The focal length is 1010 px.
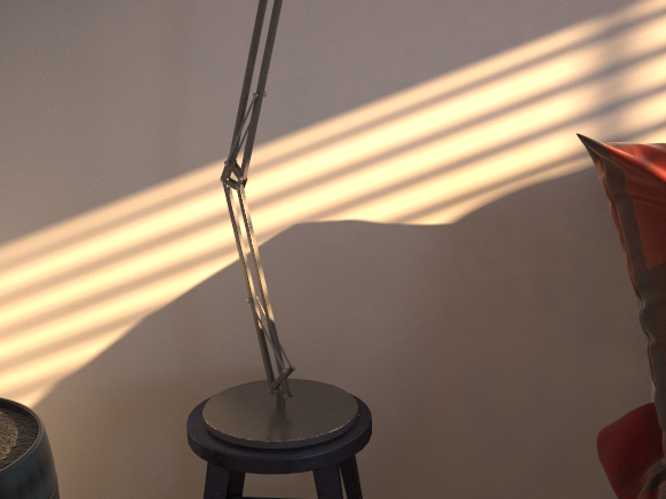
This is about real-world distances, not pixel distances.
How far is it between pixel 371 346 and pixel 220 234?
15.1 inches

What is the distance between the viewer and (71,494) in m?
2.23

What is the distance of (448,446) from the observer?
211cm

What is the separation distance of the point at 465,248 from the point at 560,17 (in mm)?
475

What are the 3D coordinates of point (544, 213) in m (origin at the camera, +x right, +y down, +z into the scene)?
(0.41, -0.07, 1.97)

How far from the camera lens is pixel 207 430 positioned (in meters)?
1.78

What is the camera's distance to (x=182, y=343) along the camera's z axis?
6.94ft

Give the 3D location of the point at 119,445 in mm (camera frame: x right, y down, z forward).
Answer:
(-459, 423, 2188)

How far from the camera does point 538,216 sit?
197 cm

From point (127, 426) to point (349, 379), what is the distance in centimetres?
49

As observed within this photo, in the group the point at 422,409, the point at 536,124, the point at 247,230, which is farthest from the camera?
the point at 422,409

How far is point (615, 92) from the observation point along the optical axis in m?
1.90

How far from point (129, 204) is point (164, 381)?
15.2 inches

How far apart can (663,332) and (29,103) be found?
1.27 m

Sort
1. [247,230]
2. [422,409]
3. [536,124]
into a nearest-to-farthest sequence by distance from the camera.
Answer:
[247,230], [536,124], [422,409]

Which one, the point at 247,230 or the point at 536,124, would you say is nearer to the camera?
the point at 247,230

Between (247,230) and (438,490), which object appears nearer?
(247,230)

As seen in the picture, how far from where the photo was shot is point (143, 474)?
86.6 inches

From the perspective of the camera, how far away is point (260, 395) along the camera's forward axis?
1.89m

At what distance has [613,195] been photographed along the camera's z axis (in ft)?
5.72

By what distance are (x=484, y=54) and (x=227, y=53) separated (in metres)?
0.49

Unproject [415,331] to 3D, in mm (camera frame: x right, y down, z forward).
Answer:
(169, 166, 2054)

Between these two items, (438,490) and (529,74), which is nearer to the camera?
(529,74)
